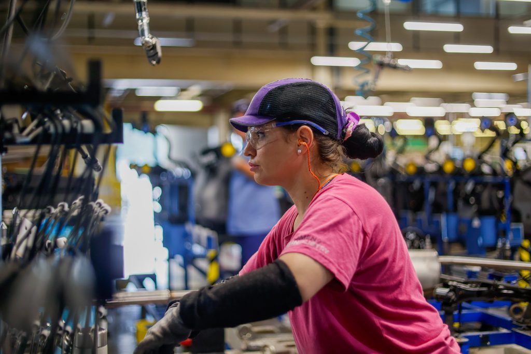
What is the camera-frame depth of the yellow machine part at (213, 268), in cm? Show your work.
Opposite edges: (213, 249), (212, 283)
Physical size across the view ≈ 36.5 cm
Size in the image = √((213 - 212)² + (283 - 249)²) = 34 px
Focal length ≈ 520 px
Distance from the camera = focal length · physical size / size in the image = 520 · 36.5 / 34 = 558.2 cm
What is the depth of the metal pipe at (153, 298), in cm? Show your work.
Opposite edges: (108, 300), (183, 295)
Physical size across the view ≈ 28.9 cm
Size in the image = √((183 - 108)² + (300 - 295)²) = 75 px
Distance from the camera = focal length · physical size / size in the image = 520 · 28.9 / 75 = 200.4 cm
